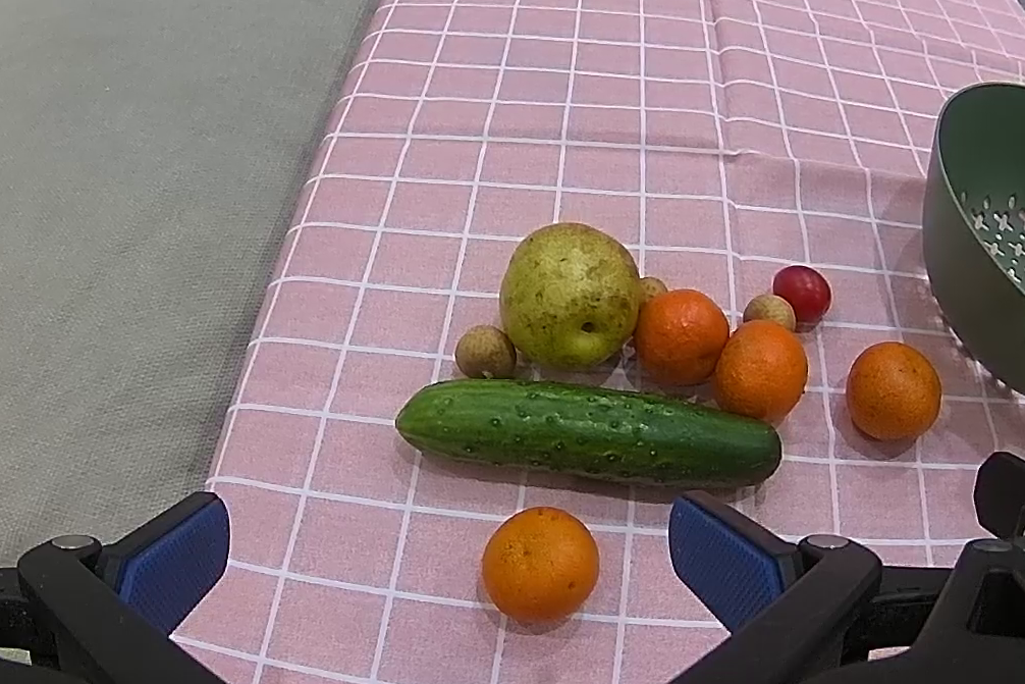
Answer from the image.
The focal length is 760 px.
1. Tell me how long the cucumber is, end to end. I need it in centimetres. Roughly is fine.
16 cm.
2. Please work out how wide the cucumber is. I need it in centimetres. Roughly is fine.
4 cm.
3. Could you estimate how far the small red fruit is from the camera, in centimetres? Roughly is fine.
34 cm.
